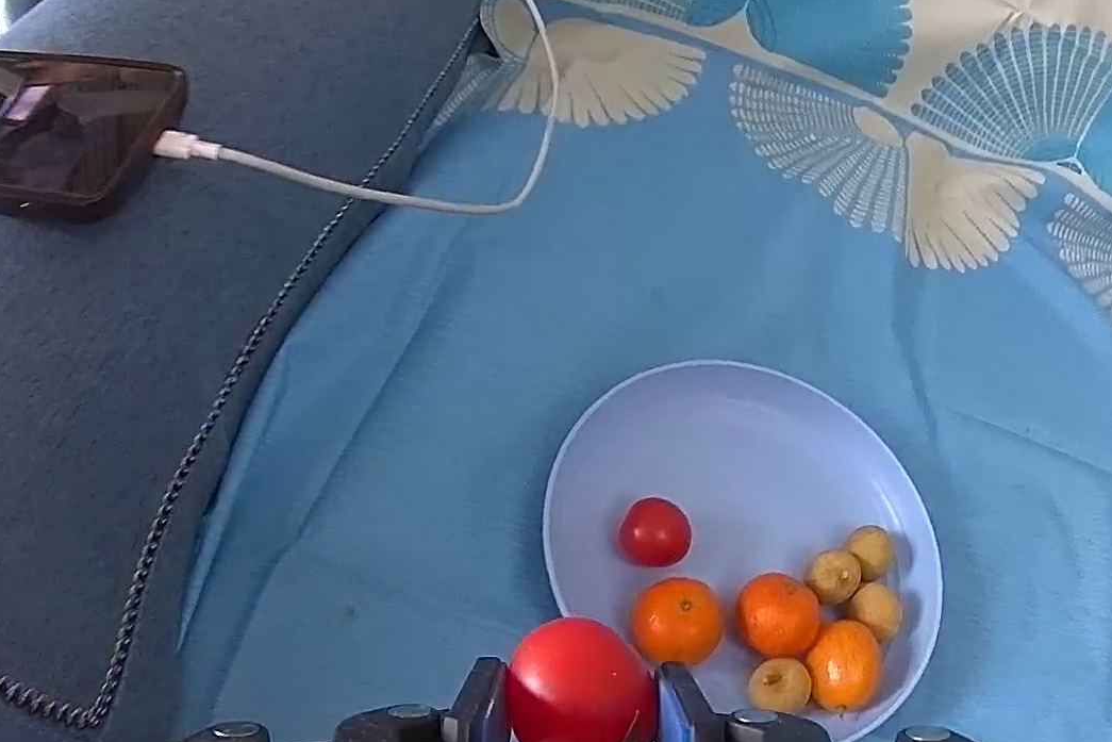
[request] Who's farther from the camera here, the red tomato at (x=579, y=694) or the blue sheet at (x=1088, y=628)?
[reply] the blue sheet
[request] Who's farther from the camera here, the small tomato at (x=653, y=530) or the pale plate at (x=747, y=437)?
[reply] the pale plate
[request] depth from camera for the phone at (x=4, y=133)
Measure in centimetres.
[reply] about 19.7 centimetres
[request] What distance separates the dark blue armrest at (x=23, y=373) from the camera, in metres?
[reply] about 0.198 metres
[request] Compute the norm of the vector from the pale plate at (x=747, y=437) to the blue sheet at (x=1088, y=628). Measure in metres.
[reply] about 0.227 metres
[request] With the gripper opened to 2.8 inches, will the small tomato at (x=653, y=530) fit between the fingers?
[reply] yes
